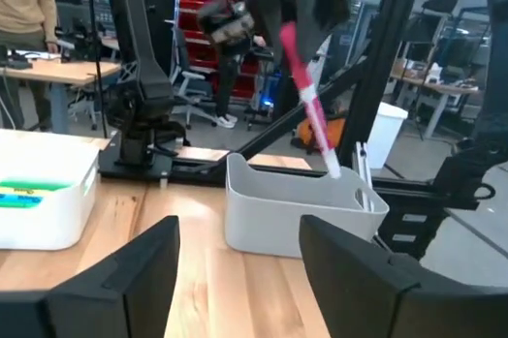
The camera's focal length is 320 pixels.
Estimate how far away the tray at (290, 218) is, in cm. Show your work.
True size ≈ 18.3 cm
Edges: (226, 200), (382, 220)
Size in the image = √((382 - 226)² + (220 - 200)²) = 157 px
Depth = focal length × true size / size in the image = 320 × 18.3 / 157 = 37.3 cm
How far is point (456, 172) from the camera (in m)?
0.58
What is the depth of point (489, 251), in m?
2.09
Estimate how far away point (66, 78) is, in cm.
158.7
